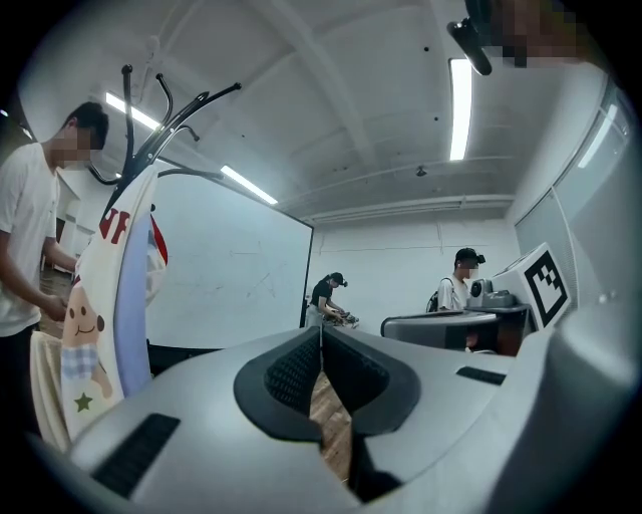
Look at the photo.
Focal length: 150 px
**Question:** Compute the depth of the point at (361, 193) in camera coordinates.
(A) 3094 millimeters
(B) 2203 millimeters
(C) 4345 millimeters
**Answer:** (A) 3094 millimeters

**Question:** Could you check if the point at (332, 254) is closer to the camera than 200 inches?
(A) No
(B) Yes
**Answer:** (B) Yes

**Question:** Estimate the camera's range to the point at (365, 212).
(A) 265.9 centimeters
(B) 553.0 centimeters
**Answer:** (A) 265.9 centimeters

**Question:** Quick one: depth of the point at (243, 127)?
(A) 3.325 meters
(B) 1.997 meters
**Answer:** (B) 1.997 meters

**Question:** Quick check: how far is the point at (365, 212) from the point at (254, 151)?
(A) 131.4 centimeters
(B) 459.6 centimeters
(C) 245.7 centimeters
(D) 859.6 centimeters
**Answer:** (C) 245.7 centimeters

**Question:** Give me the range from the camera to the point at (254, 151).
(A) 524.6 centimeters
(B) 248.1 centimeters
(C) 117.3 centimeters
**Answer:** (B) 248.1 centimeters

